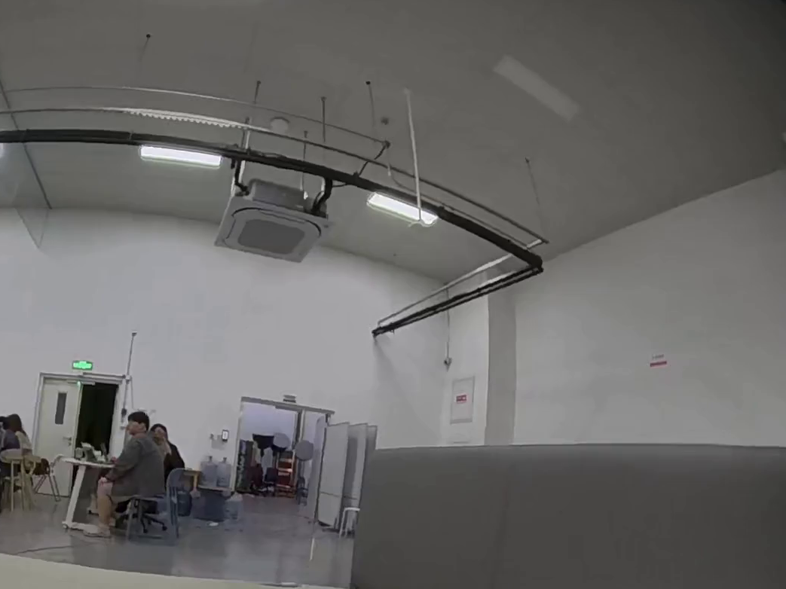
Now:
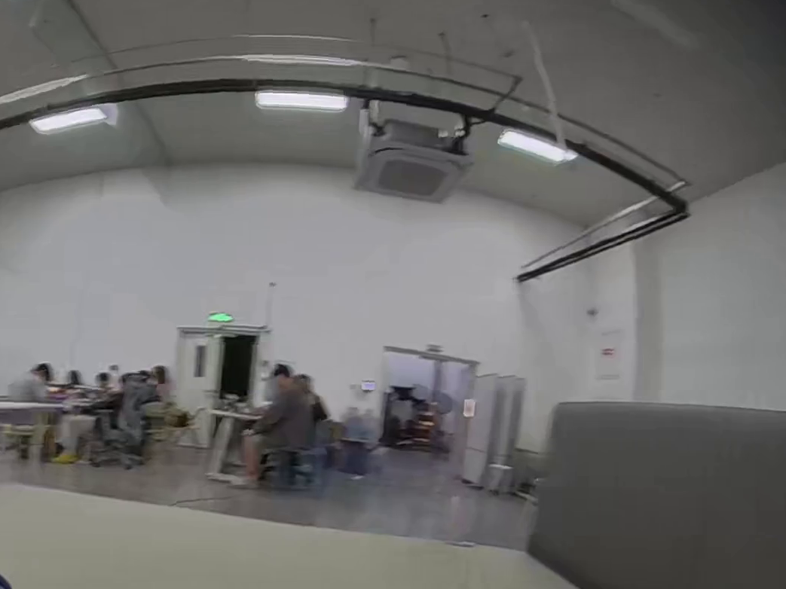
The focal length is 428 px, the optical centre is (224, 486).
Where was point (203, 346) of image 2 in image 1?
[64, 393]
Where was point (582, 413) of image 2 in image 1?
[392, 459]
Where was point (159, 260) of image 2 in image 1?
[27, 304]
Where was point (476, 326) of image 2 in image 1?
[331, 376]
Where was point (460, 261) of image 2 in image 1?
[318, 315]
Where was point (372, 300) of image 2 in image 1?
[231, 352]
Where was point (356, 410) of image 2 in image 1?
[213, 459]
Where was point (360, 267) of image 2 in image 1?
[221, 320]
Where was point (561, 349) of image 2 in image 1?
[415, 396]
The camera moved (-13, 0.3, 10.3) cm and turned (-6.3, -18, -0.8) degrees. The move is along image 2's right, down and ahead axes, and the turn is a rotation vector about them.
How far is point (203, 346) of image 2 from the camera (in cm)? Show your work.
In image 1: (64, 393)
Lens distortion: too large to triangulate
Depth by eye ≈ 708.0 cm
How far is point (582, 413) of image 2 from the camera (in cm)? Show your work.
In image 1: (392, 459)
Lens distortion: too large to triangulate
Depth by eye ≈ 93.7 cm
